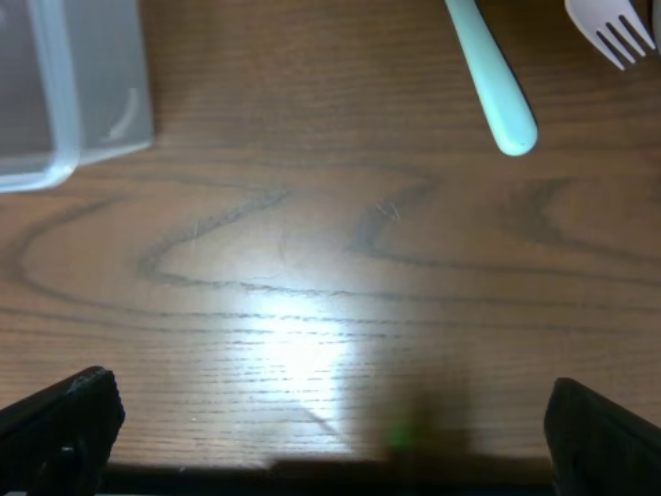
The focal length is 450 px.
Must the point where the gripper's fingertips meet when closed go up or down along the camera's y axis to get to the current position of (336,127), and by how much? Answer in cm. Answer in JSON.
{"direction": "up", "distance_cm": 10.3}

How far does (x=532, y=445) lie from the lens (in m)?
0.295

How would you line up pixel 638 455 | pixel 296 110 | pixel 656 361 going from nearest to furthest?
pixel 638 455
pixel 296 110
pixel 656 361

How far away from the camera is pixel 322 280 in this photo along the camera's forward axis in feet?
0.910

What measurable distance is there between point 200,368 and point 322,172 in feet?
0.512

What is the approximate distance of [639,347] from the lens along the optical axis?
271 mm

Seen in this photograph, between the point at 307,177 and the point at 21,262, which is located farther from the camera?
the point at 21,262

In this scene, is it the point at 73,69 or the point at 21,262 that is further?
the point at 21,262

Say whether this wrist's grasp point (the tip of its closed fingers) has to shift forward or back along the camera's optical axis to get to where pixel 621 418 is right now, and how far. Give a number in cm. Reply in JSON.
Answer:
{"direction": "back", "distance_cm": 1.9}

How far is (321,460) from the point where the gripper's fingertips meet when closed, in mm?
247

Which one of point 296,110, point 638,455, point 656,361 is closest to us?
point 638,455

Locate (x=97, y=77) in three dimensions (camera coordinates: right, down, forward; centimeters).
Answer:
(-13.6, -9.9, 25.6)

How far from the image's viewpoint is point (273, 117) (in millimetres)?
254

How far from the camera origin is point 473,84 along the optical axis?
0.790ft

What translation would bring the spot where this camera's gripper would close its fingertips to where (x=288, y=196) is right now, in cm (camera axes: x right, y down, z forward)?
(-2.4, -6.5, 17.0)

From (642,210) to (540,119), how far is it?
78 mm

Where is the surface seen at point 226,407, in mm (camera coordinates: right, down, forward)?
(-72, 110, 308)

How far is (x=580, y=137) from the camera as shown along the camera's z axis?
9.56 inches

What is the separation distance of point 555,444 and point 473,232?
181 mm

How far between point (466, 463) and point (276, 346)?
15.2 cm

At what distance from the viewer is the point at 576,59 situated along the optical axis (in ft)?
0.765

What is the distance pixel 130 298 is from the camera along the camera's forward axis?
0.292m

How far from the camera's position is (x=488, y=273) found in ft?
0.877

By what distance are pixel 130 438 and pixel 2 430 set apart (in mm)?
295

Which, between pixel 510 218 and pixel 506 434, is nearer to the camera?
pixel 510 218

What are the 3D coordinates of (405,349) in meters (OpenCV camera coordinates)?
(0.048, 0.064, 0.285)

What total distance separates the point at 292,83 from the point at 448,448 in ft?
0.833
